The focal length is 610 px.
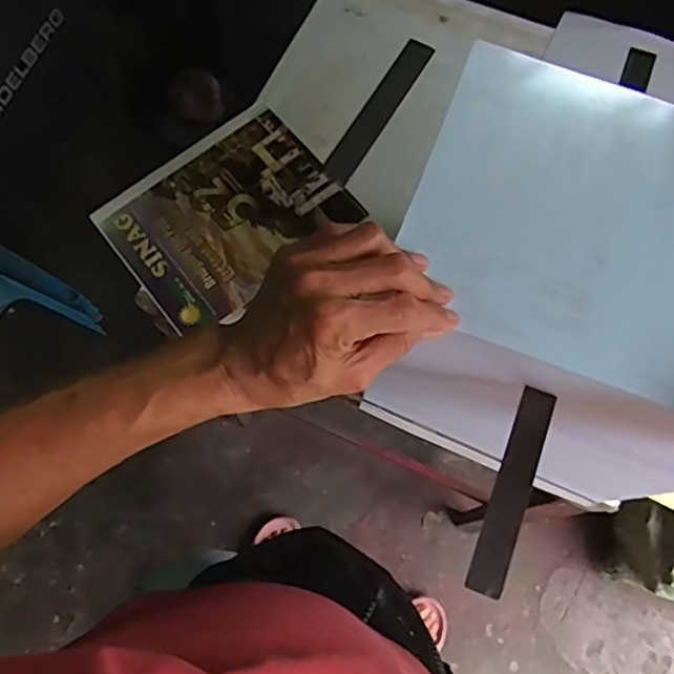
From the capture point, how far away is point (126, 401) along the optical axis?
0.350 m

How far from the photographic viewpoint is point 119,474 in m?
1.462

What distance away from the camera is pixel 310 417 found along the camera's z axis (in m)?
1.443

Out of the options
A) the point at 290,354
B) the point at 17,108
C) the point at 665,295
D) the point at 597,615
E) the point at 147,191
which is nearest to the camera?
the point at 290,354

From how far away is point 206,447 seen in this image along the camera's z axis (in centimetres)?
147.5

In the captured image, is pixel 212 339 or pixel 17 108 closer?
pixel 212 339

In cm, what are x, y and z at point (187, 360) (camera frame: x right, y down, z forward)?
(-8.8, 1.4, 35.9)

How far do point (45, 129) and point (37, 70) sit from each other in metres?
0.150

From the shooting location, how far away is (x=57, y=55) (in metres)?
1.625

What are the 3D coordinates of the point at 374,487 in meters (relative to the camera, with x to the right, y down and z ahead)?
(0.088, 0.355, 1.441)

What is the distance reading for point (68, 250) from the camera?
1.723 m

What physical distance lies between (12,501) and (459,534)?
1.199 m

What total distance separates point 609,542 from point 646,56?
3.788 feet

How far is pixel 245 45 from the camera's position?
1.763m

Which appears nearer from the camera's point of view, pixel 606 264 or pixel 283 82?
pixel 606 264

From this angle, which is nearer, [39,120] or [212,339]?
[212,339]

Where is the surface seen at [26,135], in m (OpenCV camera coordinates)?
(-0.841, -0.545, 1.657)

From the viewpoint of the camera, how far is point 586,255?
15.49 inches

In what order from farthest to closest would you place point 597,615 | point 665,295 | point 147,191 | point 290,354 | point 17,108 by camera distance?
point 17,108 → point 597,615 → point 147,191 → point 665,295 → point 290,354

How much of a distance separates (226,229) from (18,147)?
3.864 ft

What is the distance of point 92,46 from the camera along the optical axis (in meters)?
1.672

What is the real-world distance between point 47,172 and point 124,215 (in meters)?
1.133

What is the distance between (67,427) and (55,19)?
162.6cm
